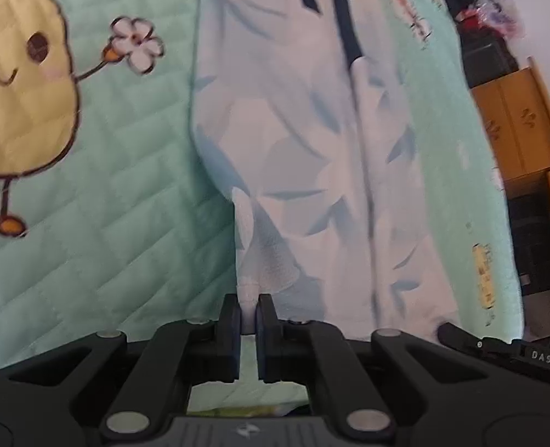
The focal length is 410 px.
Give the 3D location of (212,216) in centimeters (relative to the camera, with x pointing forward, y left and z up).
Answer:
(18.6, 2.9, 0.3)

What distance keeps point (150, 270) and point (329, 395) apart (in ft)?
0.346

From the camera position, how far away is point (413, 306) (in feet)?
1.005

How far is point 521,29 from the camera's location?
178.7cm

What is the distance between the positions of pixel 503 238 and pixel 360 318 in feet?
1.887

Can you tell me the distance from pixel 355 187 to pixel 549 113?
1.402m

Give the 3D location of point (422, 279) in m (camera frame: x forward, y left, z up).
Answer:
(0.332, -0.127, -0.049)

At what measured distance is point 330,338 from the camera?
0.094 metres

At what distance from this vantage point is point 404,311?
0.964 feet

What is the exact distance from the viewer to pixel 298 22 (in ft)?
0.954

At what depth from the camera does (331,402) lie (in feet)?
0.219

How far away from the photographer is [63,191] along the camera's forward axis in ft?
0.436

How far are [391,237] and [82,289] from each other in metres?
0.239

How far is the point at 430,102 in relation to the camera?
546 millimetres

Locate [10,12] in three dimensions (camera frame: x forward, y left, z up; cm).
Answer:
(12.5, 10.8, 8.6)

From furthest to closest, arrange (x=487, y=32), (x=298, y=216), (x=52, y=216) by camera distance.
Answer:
(x=487, y=32) > (x=298, y=216) > (x=52, y=216)

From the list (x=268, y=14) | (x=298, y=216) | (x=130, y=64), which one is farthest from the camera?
(x=268, y=14)

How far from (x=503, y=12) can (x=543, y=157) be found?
1126mm

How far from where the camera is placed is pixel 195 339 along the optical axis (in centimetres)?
10.0

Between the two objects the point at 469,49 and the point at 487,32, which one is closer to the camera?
the point at 469,49

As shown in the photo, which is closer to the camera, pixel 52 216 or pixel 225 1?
pixel 52 216

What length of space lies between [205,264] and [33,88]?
0.104 metres

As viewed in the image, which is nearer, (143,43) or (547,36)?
(143,43)
